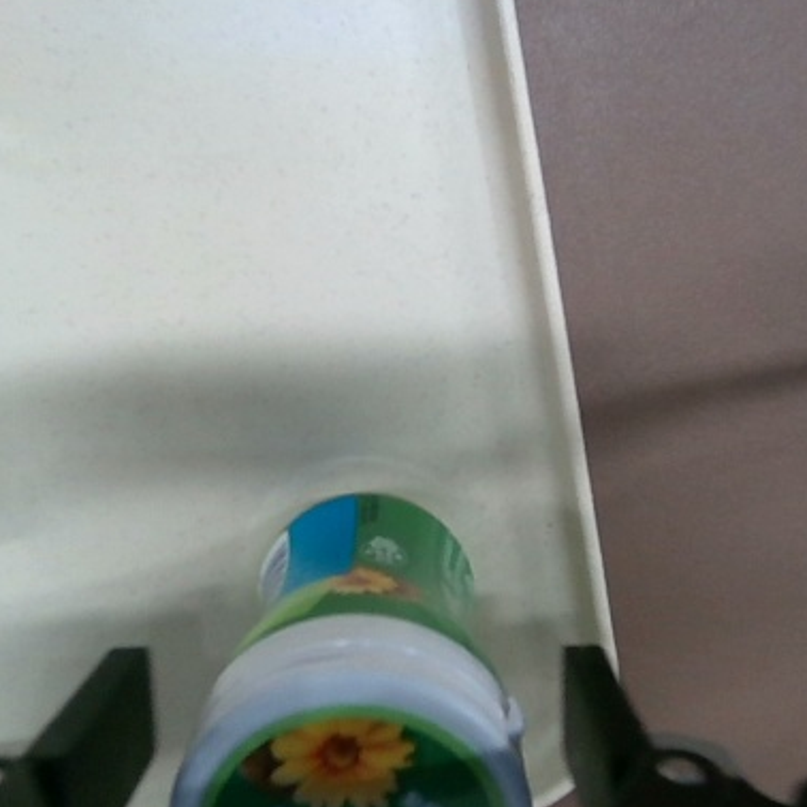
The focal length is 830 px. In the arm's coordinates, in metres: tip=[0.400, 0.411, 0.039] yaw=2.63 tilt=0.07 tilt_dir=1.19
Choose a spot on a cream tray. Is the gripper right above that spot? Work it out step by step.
Cream tray: pixel (150, 193)
Where the gripper would land: (363, 665)
Offset right in the image: about -0.047 m
Offset up in the image: about 0.090 m
Image right, in the arm's axes = (cos(yaw), sin(yaw)) = (cos(2.63), sin(2.63)) = (-0.872, 0.490)
Image up, in the arm's axes = (-sin(yaw), cos(yaw)) = (-0.490, -0.872)
Move = offset right * image right + offset up * image up = -0.047 * (-0.872, 0.490) + 0.090 * (-0.490, -0.872) = (-0.003, -0.102) m
Target = tip + move = (0.400, 0.411) + (-0.003, -0.102) = (0.397, 0.309) m
Distance to move = sqrt((-0.003)^2 + (-0.102)^2) = 0.102 m
Lined up (within 0.02 m)? 0.102 >= 0.02, so no
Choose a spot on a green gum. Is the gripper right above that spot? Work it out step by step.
Green gum: pixel (359, 724)
Where the gripper would land: (363, 665)
Offset right in the image: about 0.002 m
Offset up in the image: about 0.014 m (measured in the arm's xy plane; from this camera angle, the point appears below the landing spot)
Image right, in the arm's axes = (cos(yaw), sin(yaw)) = (cos(2.63), sin(2.63)) = (-0.872, 0.490)
Image up, in the arm's axes = (-sin(yaw), cos(yaw)) = (-0.490, -0.872)
Move = offset right * image right + offset up * image up = 0.002 * (-0.872, 0.490) + 0.014 * (-0.490, -0.872) = (-0.009, -0.011) m
Target = tip + move = (0.400, 0.411) + (-0.009, -0.011) = (0.391, 0.400) m
Distance to move = sqrt((-0.009)^2 + (-0.011)^2) = 0.014 m
Lined up (within 0.02 m)? 0.014 < 0.02, so yes
